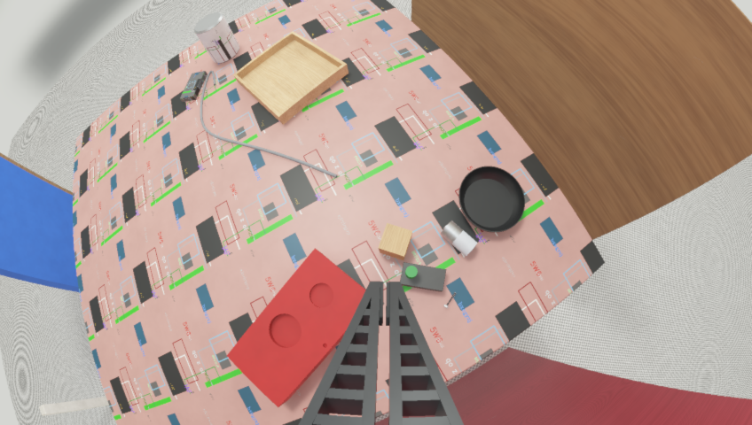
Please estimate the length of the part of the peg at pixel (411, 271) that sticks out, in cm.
2.1 centimeters.
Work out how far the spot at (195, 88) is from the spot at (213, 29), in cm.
13.9 centimeters.
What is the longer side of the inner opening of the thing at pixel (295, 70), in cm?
17.3 centimeters.
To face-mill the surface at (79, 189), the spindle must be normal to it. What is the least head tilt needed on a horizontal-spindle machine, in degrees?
90 degrees.
